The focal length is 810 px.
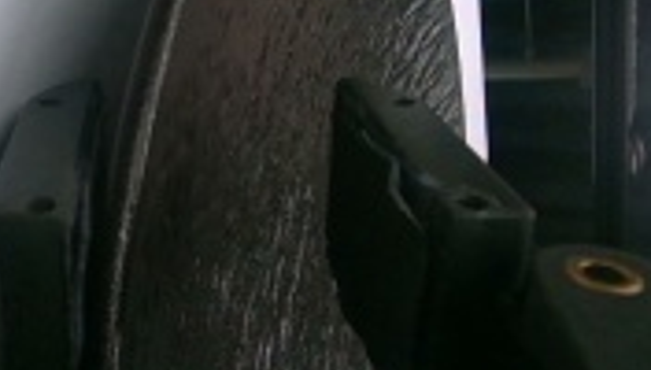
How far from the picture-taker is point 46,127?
8.7 centimetres

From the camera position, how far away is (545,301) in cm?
7.0

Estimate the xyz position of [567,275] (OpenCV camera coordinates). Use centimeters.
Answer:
(1.9, 0.7, 7.3)

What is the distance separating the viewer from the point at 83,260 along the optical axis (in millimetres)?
74

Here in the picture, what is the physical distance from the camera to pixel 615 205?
54.29 inches

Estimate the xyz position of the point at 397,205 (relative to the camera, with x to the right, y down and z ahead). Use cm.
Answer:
(0.7, 0.2, 8.4)

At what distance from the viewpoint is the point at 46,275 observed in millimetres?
67

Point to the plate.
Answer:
[271, 168]

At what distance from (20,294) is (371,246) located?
39mm

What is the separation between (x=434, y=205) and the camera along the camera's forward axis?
0.262ft

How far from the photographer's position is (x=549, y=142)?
6.249ft

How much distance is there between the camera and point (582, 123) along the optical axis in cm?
185.6
